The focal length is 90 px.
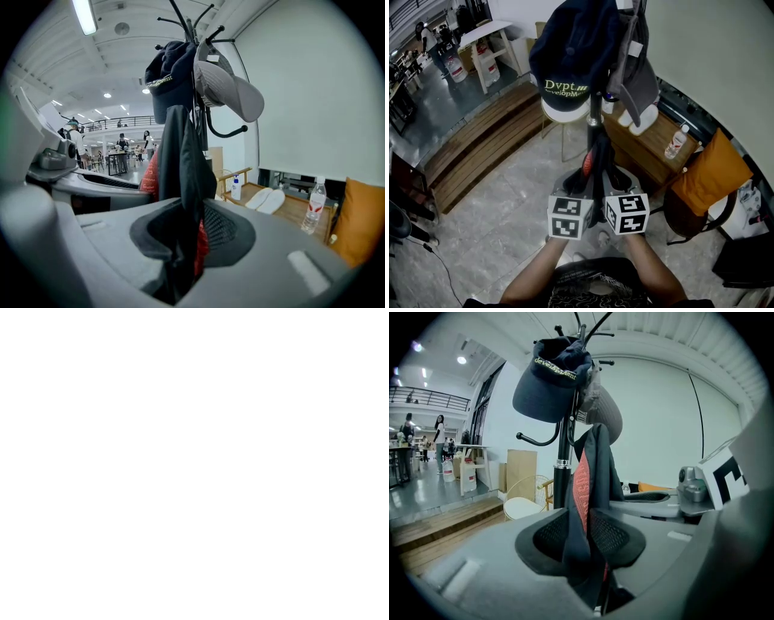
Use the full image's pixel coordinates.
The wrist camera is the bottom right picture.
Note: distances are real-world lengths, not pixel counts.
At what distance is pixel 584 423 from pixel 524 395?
170 mm

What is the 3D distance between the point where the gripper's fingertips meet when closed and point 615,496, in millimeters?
41

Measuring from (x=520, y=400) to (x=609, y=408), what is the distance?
188mm

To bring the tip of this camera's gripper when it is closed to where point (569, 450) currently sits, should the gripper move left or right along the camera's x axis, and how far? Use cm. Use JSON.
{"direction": "left", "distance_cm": 3.8}

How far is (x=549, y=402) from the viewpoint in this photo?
5.79 inches

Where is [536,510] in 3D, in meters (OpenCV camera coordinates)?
(-0.422, 0.443, 0.769)

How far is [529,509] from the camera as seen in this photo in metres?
0.763

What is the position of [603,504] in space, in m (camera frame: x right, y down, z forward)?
(0.027, 0.049, 0.105)

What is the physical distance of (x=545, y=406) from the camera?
0.481ft

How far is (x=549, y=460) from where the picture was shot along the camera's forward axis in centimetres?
98.3

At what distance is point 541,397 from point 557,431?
0.104 meters

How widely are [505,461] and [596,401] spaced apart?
62.14 inches

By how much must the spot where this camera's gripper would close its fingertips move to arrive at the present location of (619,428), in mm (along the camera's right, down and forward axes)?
(80, -136, 81)

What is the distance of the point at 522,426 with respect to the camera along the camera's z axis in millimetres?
1094

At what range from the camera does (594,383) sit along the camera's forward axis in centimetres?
17.1

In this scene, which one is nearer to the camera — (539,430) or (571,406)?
(571,406)

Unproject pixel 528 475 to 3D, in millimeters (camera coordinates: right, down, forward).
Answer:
(-661, 150, 1067)

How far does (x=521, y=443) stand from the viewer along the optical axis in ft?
3.628

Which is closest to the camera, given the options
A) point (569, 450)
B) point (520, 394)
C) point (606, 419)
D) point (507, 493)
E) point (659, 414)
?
point (520, 394)

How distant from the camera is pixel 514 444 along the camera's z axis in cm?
114.1

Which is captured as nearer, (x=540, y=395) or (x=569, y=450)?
(x=540, y=395)

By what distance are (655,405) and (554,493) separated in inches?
52.13

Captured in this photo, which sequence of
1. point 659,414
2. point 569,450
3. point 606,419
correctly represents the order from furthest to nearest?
point 659,414 → point 569,450 → point 606,419

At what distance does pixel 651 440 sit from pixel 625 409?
1.475ft

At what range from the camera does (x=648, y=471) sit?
81.5 centimetres

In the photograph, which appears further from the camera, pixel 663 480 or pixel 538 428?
pixel 538 428

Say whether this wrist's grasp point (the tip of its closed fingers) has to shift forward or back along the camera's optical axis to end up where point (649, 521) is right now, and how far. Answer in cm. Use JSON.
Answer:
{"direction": "back", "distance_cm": 4.9}
